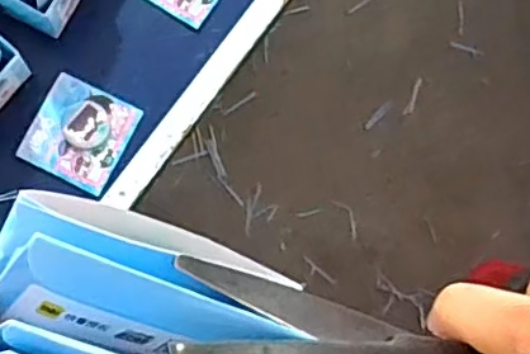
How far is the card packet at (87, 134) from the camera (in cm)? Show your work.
Edge pixels: (102, 90), (57, 178)
True size ≈ 7.0 cm
Size in the image = √((102 − 57)² + (178 − 90)²) = 99 px
Focal length ≈ 720 px
Distance from the camera = focal length × true size ÷ size in the image = 720 × 7.0 ÷ 99 = 50.9 cm
